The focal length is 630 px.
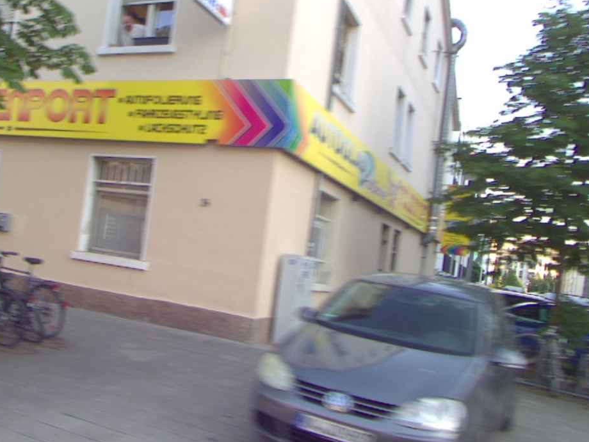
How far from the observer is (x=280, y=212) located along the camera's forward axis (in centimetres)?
1022

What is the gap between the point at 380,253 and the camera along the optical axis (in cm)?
1793

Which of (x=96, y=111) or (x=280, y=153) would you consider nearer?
(x=280, y=153)

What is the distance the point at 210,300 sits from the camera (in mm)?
9948

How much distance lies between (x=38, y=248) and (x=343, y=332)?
25.3 ft

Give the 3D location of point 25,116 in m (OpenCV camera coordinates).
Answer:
(-5.10, -1.91, 11.51)

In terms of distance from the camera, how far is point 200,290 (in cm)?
1004

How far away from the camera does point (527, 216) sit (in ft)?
43.1

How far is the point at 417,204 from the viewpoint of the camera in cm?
2033

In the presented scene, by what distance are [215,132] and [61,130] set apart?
3.17 m

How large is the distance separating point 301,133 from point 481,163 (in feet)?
15.2

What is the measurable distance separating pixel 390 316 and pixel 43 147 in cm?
777

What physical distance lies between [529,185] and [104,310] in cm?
758

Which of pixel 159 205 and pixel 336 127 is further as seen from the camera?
pixel 336 127

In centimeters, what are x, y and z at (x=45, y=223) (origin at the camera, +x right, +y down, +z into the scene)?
(-461, 4, 1124)

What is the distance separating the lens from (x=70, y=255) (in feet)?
36.1

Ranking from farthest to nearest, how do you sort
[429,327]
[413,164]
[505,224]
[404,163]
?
[413,164]
[404,163]
[505,224]
[429,327]

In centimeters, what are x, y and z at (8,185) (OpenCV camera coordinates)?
(-554, -68, 1168)

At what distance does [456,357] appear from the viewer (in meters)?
5.27

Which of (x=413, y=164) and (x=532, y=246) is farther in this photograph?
(x=413, y=164)

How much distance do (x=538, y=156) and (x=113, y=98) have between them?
24.5 ft

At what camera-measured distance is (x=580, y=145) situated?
1162cm

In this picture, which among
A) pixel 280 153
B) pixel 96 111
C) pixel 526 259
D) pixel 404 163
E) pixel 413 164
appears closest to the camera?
pixel 280 153
